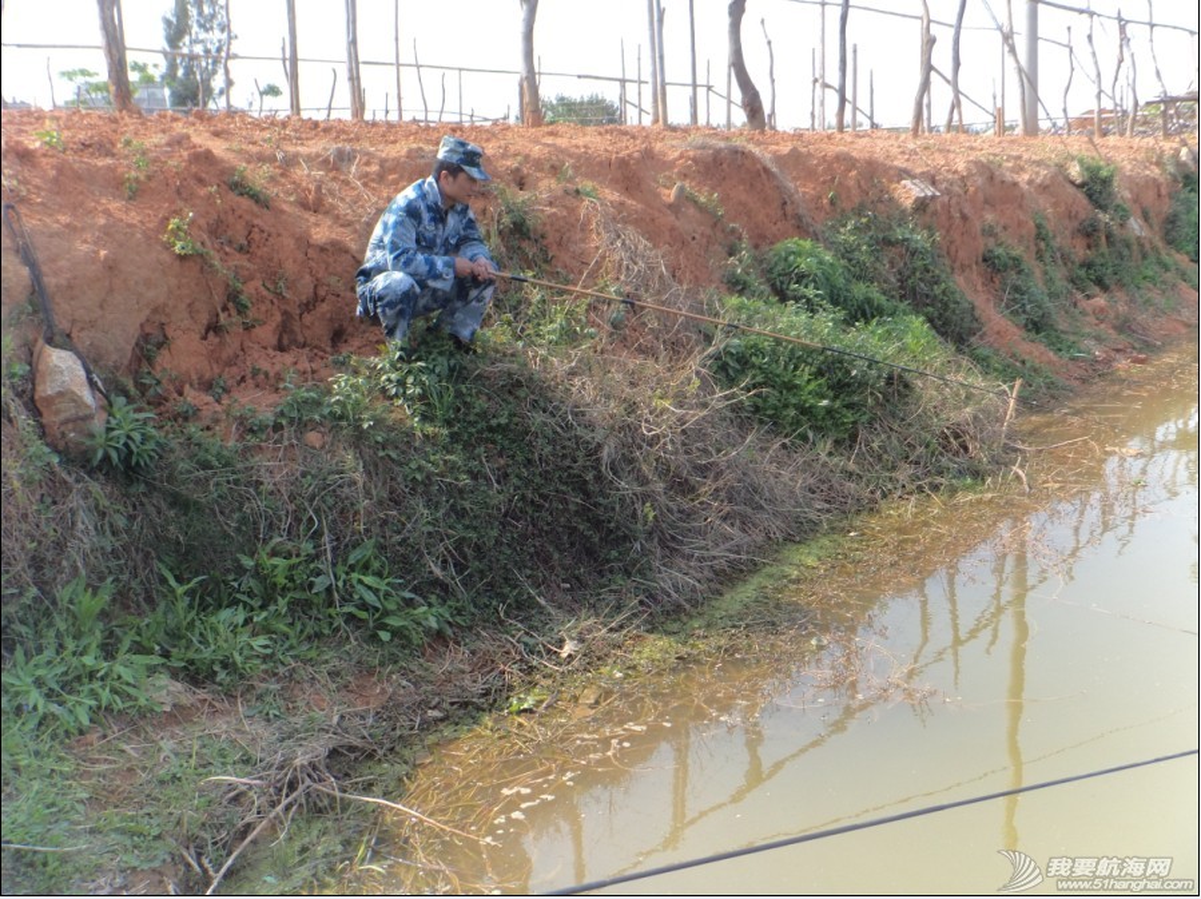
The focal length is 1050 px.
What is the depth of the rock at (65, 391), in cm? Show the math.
Opposite edges: (35, 347), (93, 443)
Real size ~ 39.5 cm
Size in pixels = sqrt((93 - 35)**2 + (443 - 347)**2) = 112 px
Depth = focal length * real size / size in pixels = 1050 * 39.5 / 112 = 370.3 cm
